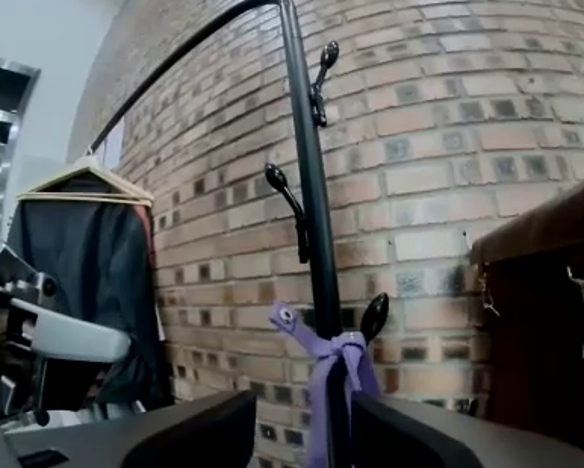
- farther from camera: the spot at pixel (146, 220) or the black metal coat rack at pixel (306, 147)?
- The spot at pixel (146, 220) is further away.
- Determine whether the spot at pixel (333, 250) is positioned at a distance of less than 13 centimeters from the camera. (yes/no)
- No.
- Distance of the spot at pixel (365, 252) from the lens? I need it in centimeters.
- 41.6 centimeters, roughly.
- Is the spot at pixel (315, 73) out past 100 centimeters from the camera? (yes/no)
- No.
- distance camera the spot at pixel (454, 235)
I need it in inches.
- Its depth is about 13.8 inches.
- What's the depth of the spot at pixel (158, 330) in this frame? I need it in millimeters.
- About 643 millimeters from the camera.
